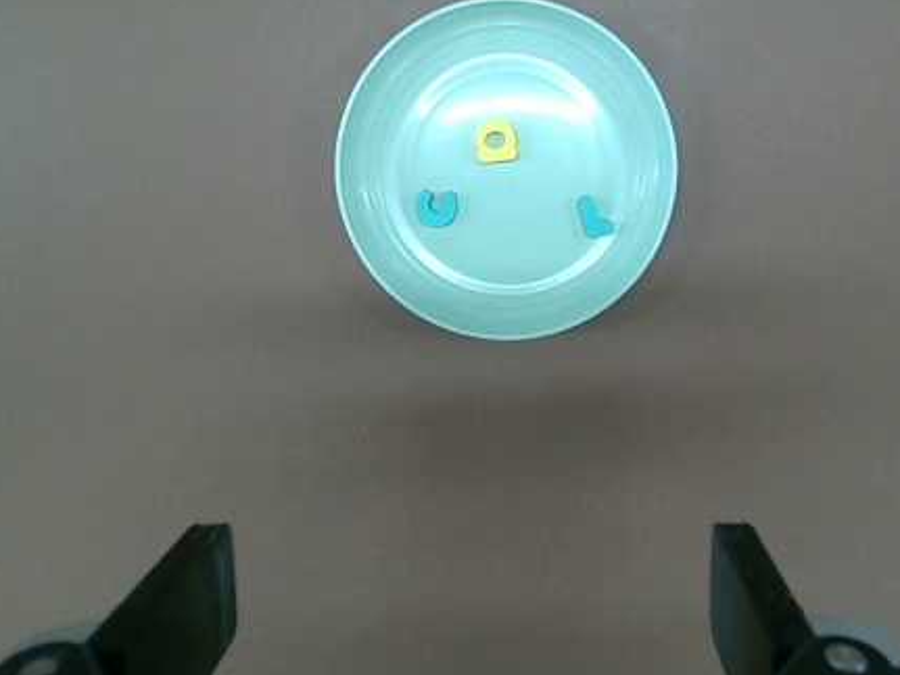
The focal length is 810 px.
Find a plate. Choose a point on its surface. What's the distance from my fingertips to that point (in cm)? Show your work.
Where the fingertips would meet: at (475, 541), depth ≈ 16.4 cm
Plate: at (508, 151), depth ≈ 48.3 cm
Forward = object depth - fingertip depth = 48.3 - 16.4 = 31.9 cm
Right of the fingertips ≈ 0.0 cm
Down from the fingertips ≈ -11.2 cm
Straight-line distance = sqrt(forward^2 + right^2 + down^2) = sqrt(31.9^2 + 0.0^2 + (-11.2)^2) = 33.8 cm
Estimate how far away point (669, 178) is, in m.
0.473
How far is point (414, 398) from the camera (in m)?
0.506
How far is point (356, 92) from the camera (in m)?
0.464
